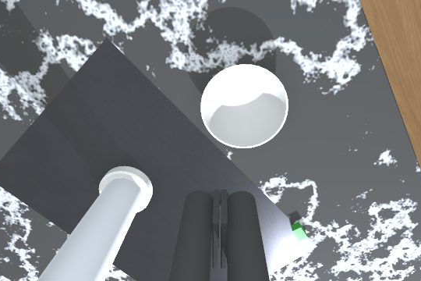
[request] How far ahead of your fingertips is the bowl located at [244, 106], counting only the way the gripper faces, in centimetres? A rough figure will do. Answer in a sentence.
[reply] The axial distance from the jaws to the bowl located at [244, 106] is 32 cm.
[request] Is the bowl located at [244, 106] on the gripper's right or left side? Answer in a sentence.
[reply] In this image, the bowl located at [244, 106] sits on the gripper's right.
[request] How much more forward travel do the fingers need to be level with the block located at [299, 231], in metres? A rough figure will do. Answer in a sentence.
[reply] The remaining forward travel before the fingers are even with the block located at [299, 231] is 0.30 m.
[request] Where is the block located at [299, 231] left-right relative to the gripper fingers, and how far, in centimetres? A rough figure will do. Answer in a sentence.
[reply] Laterally, the block located at [299, 231] lies away from the gripper tips by 14 cm to the right.
